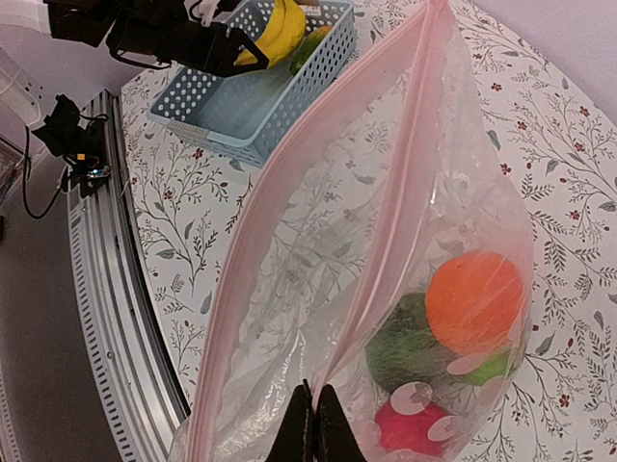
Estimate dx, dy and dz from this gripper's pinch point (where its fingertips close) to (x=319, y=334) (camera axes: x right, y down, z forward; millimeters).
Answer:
(9, 58, 238)

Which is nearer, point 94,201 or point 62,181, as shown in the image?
point 94,201

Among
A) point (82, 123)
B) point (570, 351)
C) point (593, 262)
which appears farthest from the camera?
point (82, 123)

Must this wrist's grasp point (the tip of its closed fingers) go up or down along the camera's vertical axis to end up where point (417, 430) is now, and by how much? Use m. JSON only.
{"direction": "down", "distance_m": 0.127}

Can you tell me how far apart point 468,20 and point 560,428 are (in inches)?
24.30

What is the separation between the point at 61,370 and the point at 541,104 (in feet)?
2.756

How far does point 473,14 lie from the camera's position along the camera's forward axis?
17.87 inches

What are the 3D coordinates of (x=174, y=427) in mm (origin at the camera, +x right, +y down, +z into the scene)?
(-166, 244, 328)

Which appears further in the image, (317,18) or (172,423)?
(317,18)

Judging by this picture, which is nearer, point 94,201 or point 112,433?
point 112,433

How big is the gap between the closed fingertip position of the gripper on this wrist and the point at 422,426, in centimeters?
21.9

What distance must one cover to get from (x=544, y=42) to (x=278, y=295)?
568 millimetres

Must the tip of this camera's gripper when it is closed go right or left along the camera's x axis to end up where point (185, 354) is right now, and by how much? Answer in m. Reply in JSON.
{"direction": "left", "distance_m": 0.152}

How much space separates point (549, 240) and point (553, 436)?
0.718 feet

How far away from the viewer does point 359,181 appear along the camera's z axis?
1.256ft

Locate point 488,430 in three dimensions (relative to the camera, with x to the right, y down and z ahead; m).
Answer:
(0.180, 0.204, 0.254)

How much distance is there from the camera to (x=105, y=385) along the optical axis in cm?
36.7

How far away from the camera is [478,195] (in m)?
0.294

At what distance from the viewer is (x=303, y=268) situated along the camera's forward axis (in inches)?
14.34

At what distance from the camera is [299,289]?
0.357 metres

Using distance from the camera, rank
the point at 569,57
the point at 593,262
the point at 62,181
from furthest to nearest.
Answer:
the point at 62,181 > the point at 569,57 > the point at 593,262

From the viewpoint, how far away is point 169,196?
45.4 centimetres

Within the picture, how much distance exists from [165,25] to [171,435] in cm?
48.1

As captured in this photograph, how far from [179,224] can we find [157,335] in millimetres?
154

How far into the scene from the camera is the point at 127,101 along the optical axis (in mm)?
586

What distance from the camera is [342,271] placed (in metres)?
0.354

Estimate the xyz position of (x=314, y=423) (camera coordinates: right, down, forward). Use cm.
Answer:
(0.1, 5.2, 7.7)
